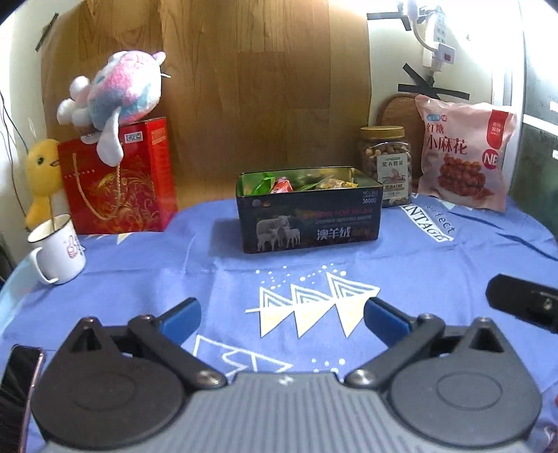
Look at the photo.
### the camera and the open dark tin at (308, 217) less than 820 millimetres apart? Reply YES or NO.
YES.

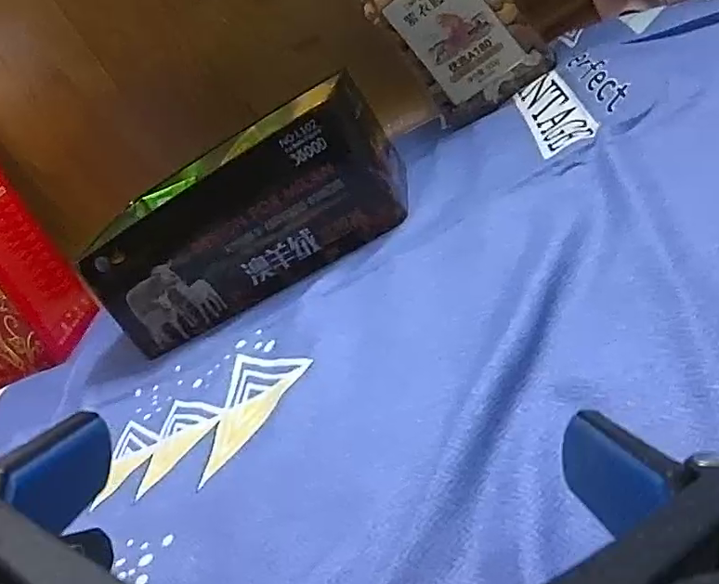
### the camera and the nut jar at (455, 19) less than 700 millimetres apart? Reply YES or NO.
YES.

